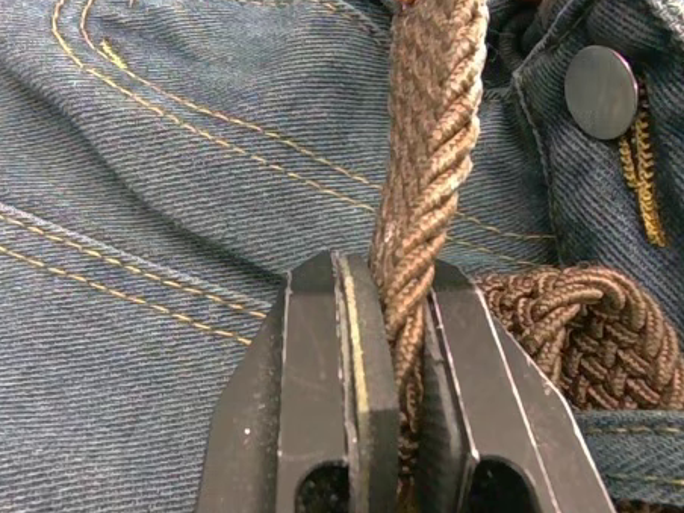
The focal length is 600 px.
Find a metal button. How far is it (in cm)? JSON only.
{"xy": [604, 94], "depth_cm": 10.5}
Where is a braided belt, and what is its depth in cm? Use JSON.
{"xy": [438, 126], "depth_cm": 7.2}
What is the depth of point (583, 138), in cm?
11.0
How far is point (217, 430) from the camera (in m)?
0.062
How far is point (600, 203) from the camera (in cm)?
10.6
